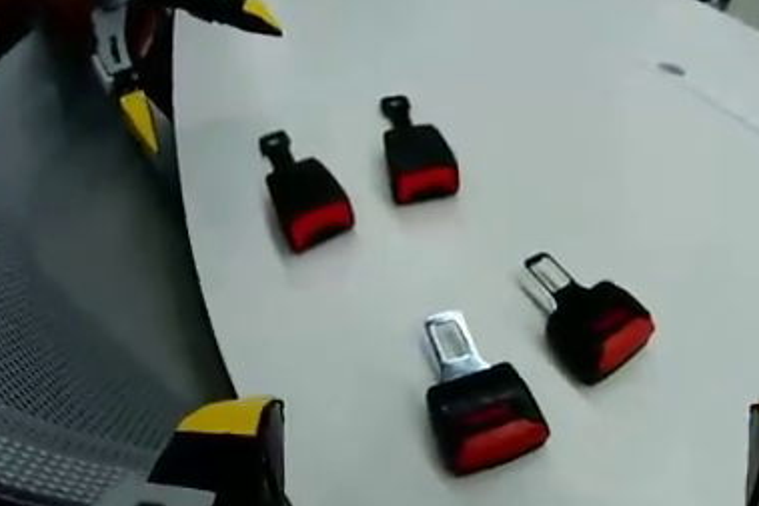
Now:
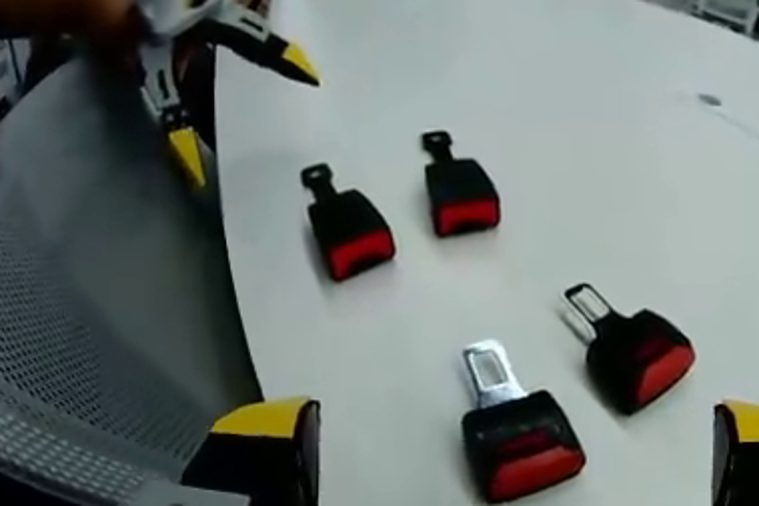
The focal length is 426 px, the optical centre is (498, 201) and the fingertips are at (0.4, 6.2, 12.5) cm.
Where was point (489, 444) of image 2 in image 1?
[454, 417]
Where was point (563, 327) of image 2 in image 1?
[523, 297]
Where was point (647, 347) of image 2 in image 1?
[608, 318]
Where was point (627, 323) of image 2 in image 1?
[588, 293]
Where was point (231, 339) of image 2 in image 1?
[194, 316]
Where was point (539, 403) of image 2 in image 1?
[502, 375]
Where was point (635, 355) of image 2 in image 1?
[596, 326]
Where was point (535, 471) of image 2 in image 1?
[500, 443]
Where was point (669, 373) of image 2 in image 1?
[629, 344]
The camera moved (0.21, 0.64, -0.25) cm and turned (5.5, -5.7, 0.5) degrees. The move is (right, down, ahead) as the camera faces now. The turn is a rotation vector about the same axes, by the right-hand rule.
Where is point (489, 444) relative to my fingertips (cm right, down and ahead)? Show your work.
In image 1: (454, 417)
Lens distortion: too large to triangulate
Estimated depth ≈ 17.4 cm
Right of the camera ≈ -0.4 cm
Down from the camera ≈ 11.2 cm
Offset = (right, down, depth) - fingertips = (-0.4, 11.2, 17.4) - (0.4, 6.2, 12.5) = (-0.8, 5.0, 4.9) cm
Between the fingers? no
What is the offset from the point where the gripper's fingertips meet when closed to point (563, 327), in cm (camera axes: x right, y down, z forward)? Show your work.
In image 1: (523, 297)
Lens distortion: too large to triangulate
Estimated depth ≈ 26.3 cm
Right of the camera ≈ 4.2 cm
Down from the camera ≈ 8.1 cm
Offset = (right, down, depth) - fingertips = (4.2, 8.1, 26.3) - (0.4, 6.2, 12.5) = (3.8, 1.9, 13.8) cm
Between the fingers? no
